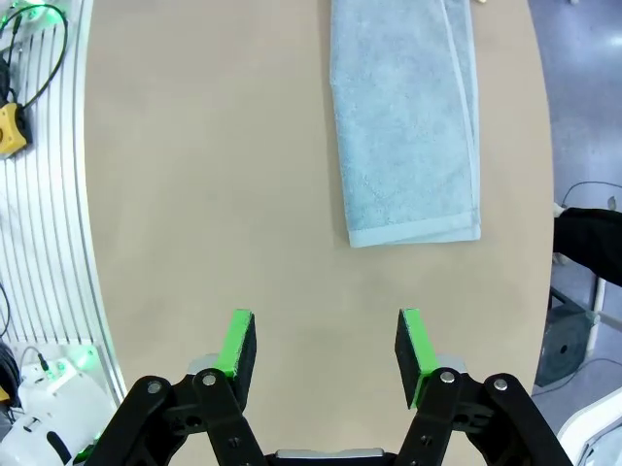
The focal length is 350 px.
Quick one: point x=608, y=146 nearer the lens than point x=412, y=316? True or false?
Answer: false
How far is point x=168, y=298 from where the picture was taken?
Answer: 15.2 inches
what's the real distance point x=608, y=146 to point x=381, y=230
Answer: 71.1 inches
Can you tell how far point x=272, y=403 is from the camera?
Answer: 16.4 inches
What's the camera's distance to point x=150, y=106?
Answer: 13.7 inches
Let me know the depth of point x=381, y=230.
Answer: 15.3 inches
